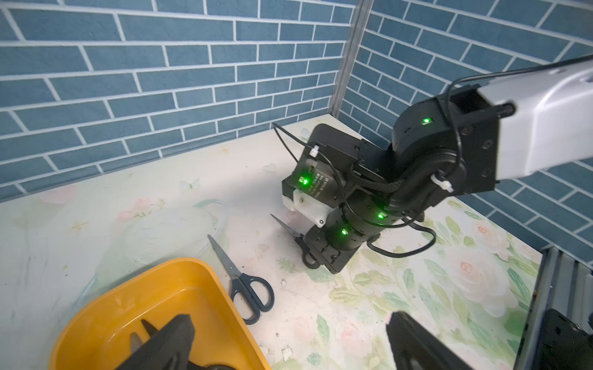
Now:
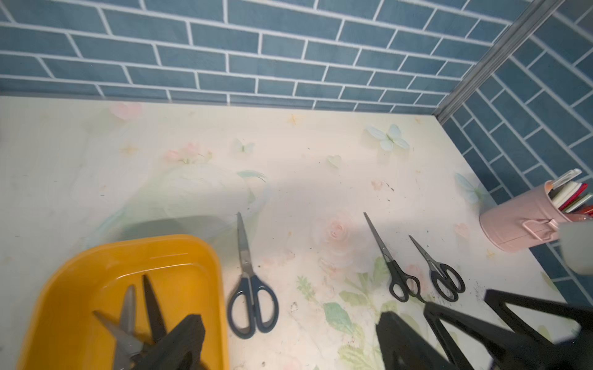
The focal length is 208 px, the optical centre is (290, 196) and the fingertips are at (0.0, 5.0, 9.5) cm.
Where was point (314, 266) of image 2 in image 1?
[287, 247]
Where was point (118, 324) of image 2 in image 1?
out of view
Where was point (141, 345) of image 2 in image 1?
out of view
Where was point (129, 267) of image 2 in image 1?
[122, 318]
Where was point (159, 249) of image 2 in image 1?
[149, 286]
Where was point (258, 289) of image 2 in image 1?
[249, 282]
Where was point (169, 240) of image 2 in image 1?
[157, 271]
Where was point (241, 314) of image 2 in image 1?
[243, 307]
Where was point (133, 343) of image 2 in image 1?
out of view
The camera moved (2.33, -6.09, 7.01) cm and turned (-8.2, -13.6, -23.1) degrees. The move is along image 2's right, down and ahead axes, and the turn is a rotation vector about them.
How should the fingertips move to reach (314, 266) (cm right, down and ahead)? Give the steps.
In image 1: (287, 247)
Lens distortion: small
With the camera's turn undone = (287, 247) rotated by (8.2, 13.6, 23.1) degrees = (321, 222)
Parallax in y = 222 - 266 = -44 px
Pixels from centre = 222 - 196 = 26 px
Depth = (focal length · move down - pixels from centre · move ahead) / parallax = (208 · (-6.09) - 26 · 7.01) / (-44) = (-1266.72 - 182.26) / (-44) = -1448.98 / (-44) = 32.9 cm
Right of the camera ≈ 3.9 cm
Down from the camera ≈ 10.4 cm
Offset = (right, down, depth) - fingertips = (3.9, 10.4, 32.9) - (0.0, 5.0, 9.5) = (3.9, 5.4, 23.4) cm
Would closing now pinch that exact spot? no
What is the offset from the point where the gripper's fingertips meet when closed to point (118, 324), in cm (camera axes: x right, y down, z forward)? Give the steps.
In image 1: out of view, so can't triangulate
Estimated depth ≈ 24.3 cm
Right of the camera ≈ -20.2 cm
Down from the camera ≈ 14.1 cm
Offset = (right, down, depth) - fingertips = (-20.2, 14.1, 24.3) - (0.0, 5.0, 9.5) = (-20.2, 9.1, 14.8) cm
Would closing now pinch that exact spot? no
